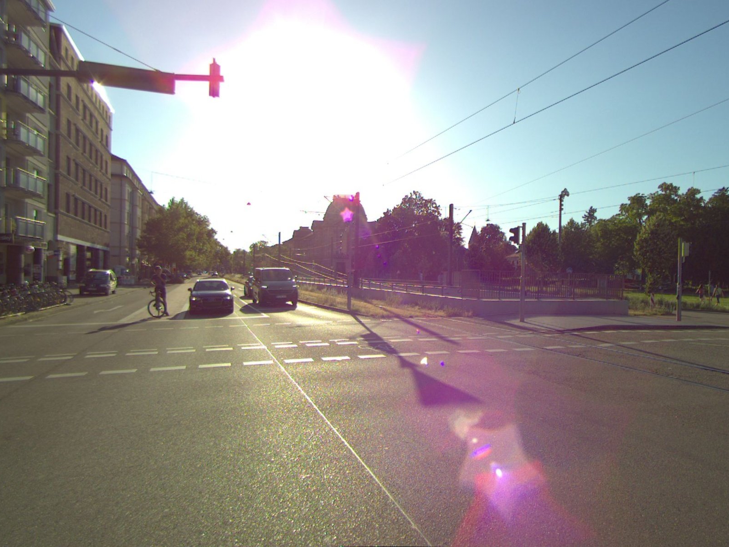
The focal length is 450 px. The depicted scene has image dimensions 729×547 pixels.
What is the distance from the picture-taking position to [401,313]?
17.4 metres

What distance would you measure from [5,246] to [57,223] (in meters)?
7.97

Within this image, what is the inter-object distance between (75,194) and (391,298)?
35850 millimetres

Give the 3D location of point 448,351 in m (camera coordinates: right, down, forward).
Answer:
(1.70, 1.51, 8.94)

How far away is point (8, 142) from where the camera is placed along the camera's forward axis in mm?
29073

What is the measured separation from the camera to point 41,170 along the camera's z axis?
35180 millimetres

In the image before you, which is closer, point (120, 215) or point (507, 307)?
point (507, 307)

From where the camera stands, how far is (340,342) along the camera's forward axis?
10.0 m

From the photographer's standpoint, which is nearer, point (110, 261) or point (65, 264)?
point (65, 264)

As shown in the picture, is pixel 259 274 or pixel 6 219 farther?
pixel 6 219

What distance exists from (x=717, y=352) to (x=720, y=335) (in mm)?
3511

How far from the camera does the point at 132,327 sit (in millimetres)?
13548

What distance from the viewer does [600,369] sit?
7.38 m

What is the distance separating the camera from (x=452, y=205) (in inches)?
1402

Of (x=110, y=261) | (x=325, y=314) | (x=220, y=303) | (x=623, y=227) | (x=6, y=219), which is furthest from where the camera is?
(x=623, y=227)

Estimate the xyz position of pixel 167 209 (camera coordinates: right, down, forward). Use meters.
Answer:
(-29.93, -9.38, 70.78)

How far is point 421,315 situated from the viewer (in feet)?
54.6

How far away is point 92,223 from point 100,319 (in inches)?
1582

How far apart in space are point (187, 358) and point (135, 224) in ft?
250

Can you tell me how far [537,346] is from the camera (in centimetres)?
978

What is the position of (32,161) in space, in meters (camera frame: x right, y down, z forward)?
(-23.41, -7.58, 33.38)

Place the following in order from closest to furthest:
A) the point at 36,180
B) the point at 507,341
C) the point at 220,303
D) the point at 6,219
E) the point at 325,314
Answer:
the point at 507,341 → the point at 325,314 → the point at 220,303 → the point at 6,219 → the point at 36,180

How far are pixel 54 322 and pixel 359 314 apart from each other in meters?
10.00
